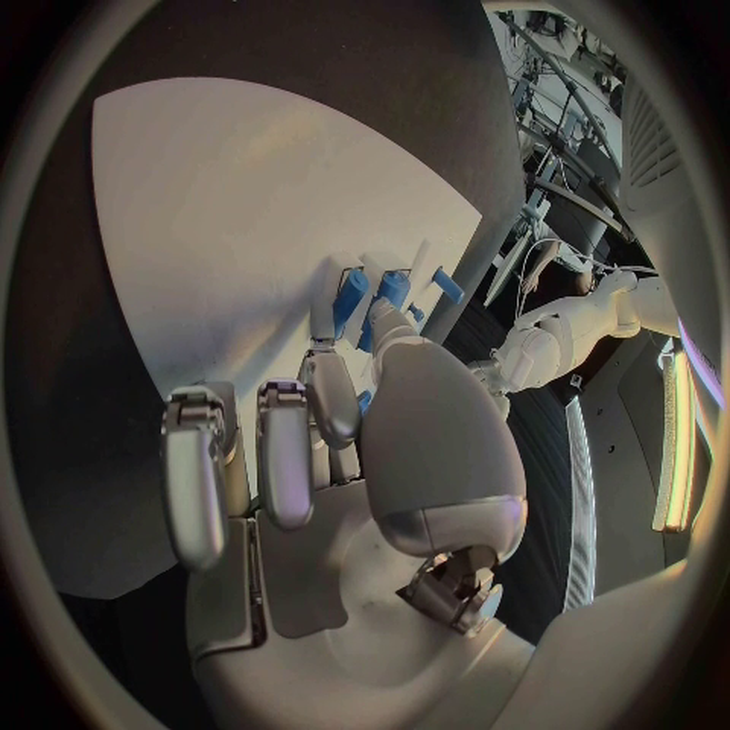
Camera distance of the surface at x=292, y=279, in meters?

I'd say 0.11 m.

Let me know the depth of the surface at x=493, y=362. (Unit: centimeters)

34 cm from the camera.

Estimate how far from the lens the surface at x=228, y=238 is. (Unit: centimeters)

7 cm or so.

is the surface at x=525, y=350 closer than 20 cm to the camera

No

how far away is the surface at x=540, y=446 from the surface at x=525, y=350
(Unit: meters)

Close to 1.71 m.

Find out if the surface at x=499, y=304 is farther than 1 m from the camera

Yes

